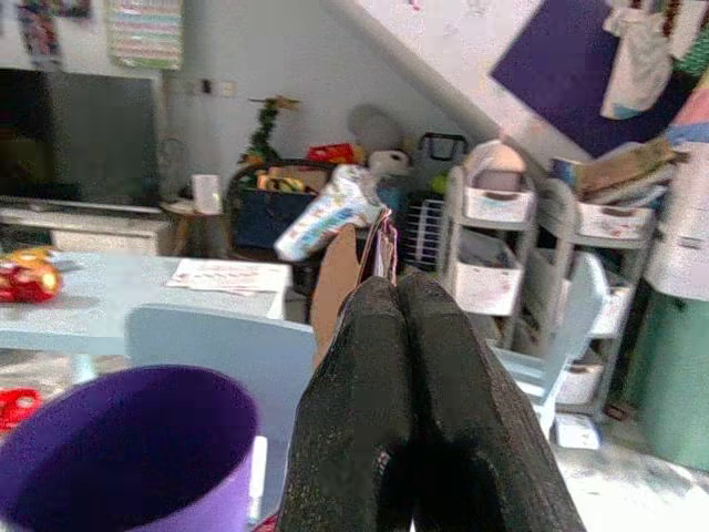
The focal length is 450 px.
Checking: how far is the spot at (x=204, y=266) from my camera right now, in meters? 1.32 metres.
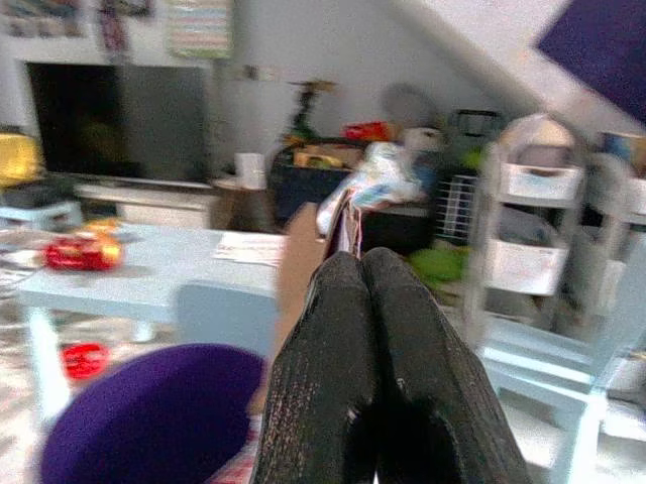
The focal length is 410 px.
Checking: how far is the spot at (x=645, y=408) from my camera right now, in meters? 1.27 metres.
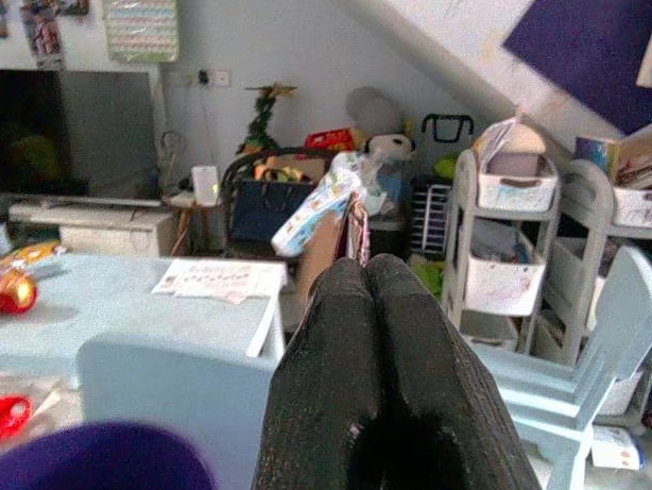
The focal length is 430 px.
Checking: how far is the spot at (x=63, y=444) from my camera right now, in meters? 0.47 metres.
